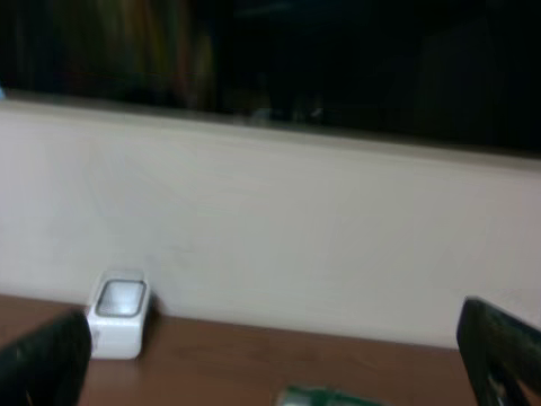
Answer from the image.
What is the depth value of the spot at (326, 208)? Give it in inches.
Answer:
26.1 in
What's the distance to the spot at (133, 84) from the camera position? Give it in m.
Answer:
0.631 m
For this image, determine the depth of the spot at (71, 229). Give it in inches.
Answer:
27.1 in
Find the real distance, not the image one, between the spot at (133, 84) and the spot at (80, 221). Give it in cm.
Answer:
27.5 cm
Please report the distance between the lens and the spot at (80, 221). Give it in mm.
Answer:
683 mm
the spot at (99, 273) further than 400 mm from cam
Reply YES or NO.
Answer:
YES
